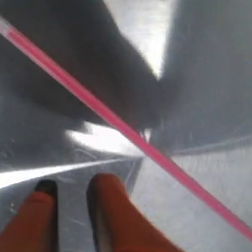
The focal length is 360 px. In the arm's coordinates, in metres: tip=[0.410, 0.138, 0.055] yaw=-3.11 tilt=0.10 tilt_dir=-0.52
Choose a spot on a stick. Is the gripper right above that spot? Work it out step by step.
Stick: at (110, 114)
Spot straight below the gripper: (85, 136)
Offset right in the image ≈ 0.012 m
Offset up in the image ≈ 0.013 m
Image right, in the arm's axes = (cos(yaw), sin(yaw)) = (cos(-3.11), sin(-3.11)) = (-1.000, -0.032)
Image up, in the arm's axes = (-sin(yaw), cos(yaw)) = (0.032, -1.000)
Move = offset right · image right + offset up · image up = 0.012 · (-1.000, -0.032) + 0.013 · (0.032, -1.000) = (-0.012, -0.013) m
Goal = tip + move = (0.410, 0.138) + (-0.012, -0.013) = (0.398, 0.125) m
Length of the move = √((-0.012)² + (-0.013)²) = 0.018 m
Lined up (within 0.02 m)? 0.018 < 0.02, so yes
